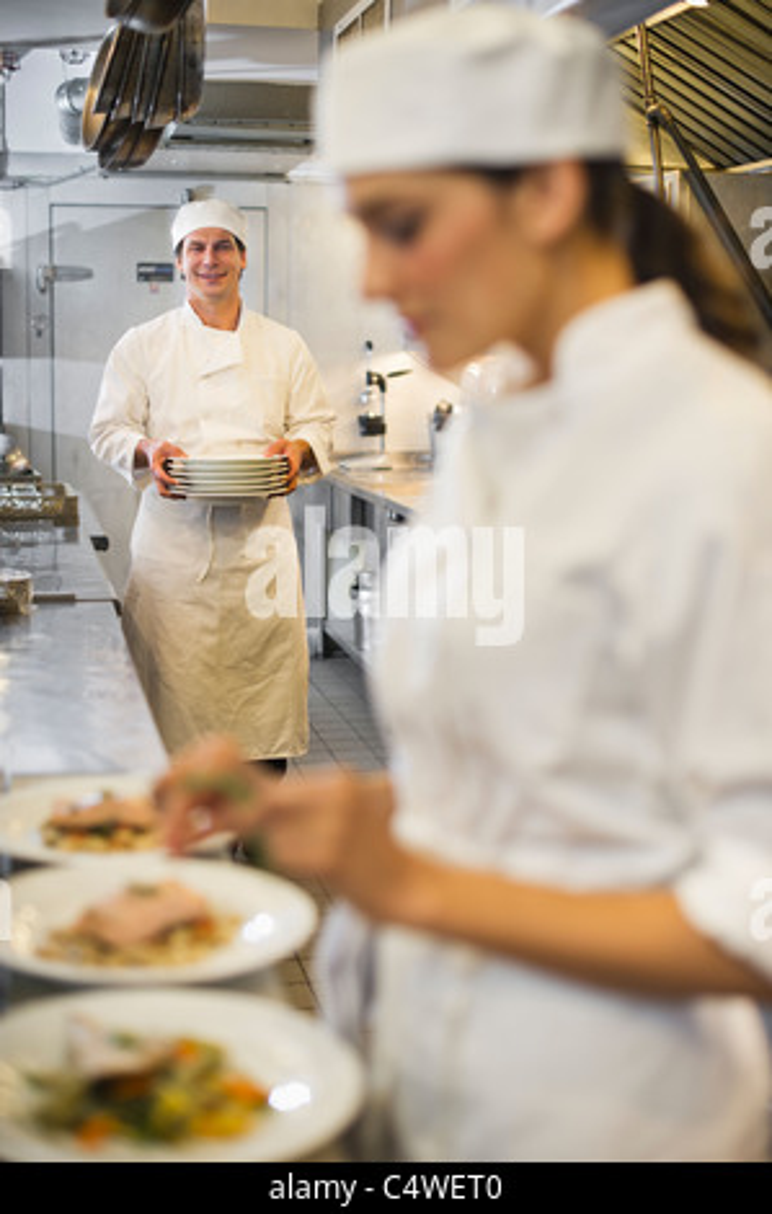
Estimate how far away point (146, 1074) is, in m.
0.890
